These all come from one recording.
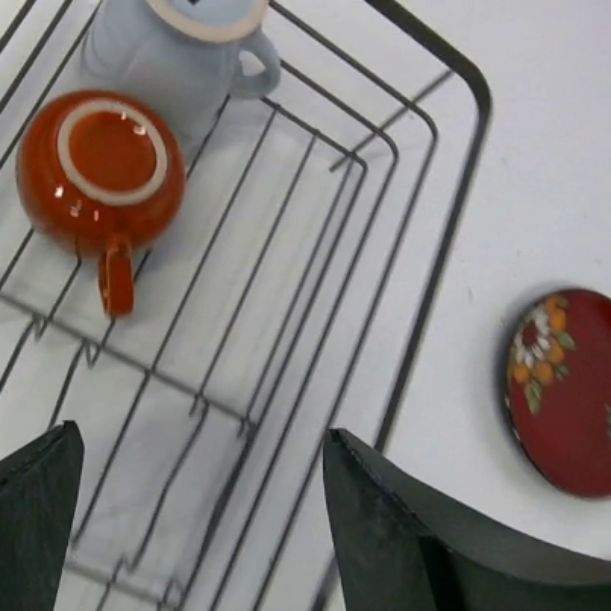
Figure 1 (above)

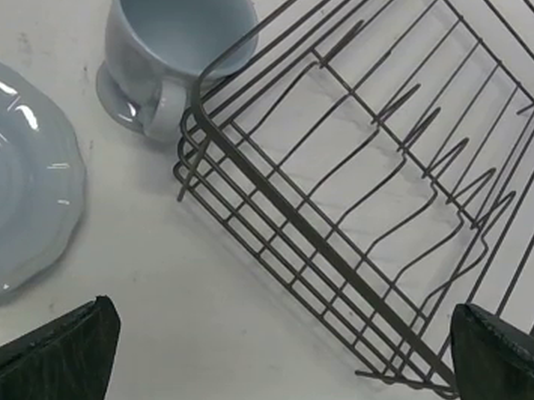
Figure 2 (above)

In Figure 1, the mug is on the left.
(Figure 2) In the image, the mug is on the left.
